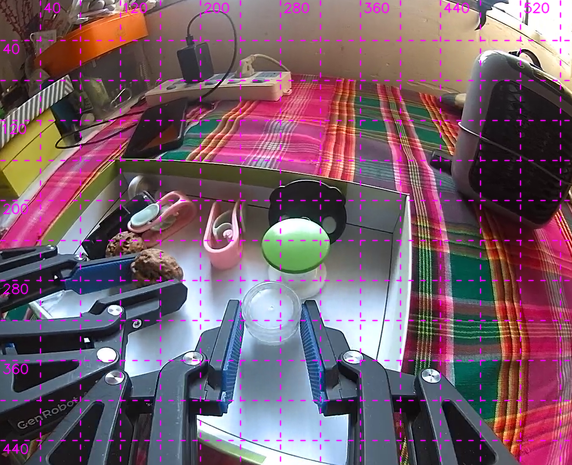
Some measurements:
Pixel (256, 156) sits 9.2 inches from the camera.
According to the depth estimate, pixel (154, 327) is 5.1 inches from the camera.
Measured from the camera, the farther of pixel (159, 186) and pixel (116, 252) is pixel (159, 186).
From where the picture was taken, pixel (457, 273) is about 5.7 inches away.
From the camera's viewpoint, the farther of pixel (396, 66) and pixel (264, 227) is pixel (396, 66).
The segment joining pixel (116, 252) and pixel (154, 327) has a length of 2.2 inches.
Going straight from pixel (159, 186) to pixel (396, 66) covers 17.5 inches.
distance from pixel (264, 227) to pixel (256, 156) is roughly 3.6 inches
